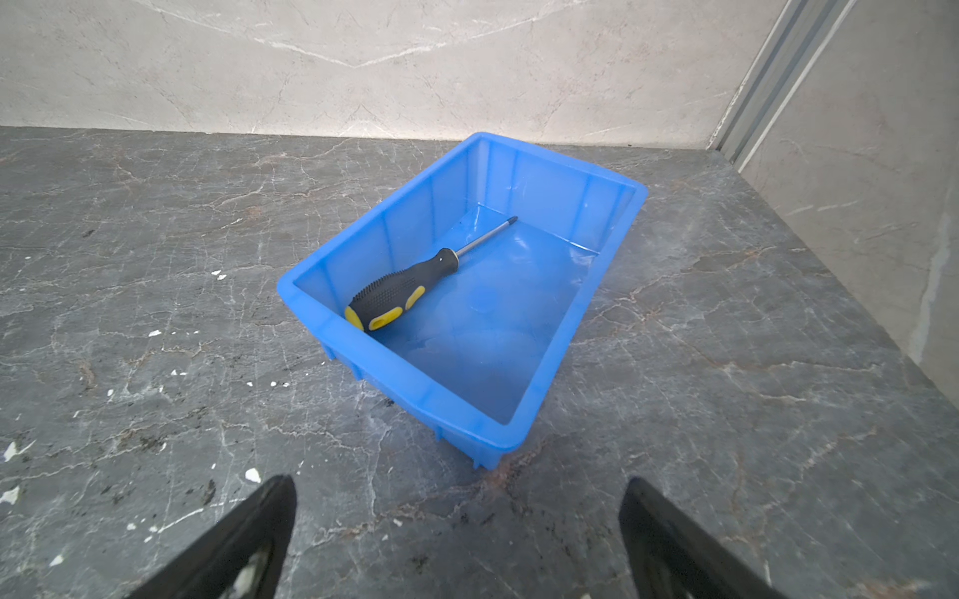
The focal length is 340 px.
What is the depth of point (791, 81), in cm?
34.1
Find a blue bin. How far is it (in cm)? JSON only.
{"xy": [467, 358], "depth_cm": 20.6}
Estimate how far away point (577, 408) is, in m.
0.190
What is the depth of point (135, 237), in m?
0.272
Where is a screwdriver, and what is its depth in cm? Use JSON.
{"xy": [394, 292], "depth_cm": 20.8}
